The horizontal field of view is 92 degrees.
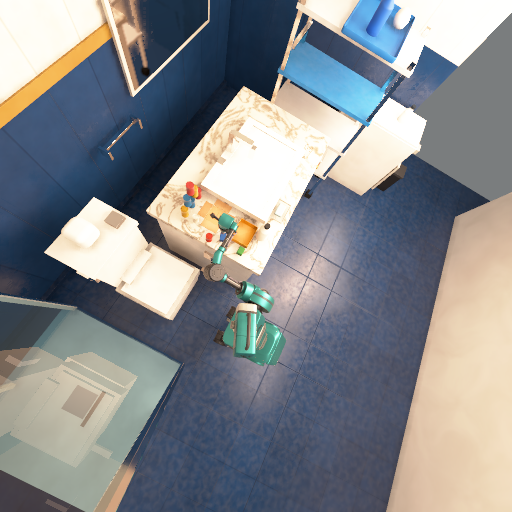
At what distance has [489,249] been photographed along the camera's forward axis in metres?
2.587

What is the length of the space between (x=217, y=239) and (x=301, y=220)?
143.8cm

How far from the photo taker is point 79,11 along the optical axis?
121.2 centimetres

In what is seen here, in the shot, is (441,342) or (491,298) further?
(441,342)

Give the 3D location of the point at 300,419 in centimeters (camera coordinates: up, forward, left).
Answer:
(-148.7, 224.5, -40.5)

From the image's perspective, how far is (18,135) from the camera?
1.251m

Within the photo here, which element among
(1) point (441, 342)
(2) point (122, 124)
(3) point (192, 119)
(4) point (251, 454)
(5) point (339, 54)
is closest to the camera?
(2) point (122, 124)

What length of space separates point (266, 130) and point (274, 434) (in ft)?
8.322

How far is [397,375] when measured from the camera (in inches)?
100.18

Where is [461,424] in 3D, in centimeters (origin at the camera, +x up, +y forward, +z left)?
(-136.5, 200.0, -166.5)

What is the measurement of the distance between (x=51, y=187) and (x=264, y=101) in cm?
168.3

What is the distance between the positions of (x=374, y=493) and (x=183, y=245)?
2.764m

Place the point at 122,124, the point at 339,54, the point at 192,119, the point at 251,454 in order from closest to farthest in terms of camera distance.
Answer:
the point at 122,124 → the point at 251,454 → the point at 339,54 → the point at 192,119

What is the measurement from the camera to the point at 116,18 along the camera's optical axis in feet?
4.423

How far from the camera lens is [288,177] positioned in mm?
1790

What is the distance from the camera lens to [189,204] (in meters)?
1.541

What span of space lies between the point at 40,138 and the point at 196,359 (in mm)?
1902

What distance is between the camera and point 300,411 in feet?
7.425

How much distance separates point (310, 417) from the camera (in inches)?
89.23

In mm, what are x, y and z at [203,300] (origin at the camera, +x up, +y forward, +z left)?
(-425, 2356, 501)

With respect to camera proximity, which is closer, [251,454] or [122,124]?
[122,124]

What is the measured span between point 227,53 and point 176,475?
411.4 centimetres

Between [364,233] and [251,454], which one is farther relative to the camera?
[364,233]
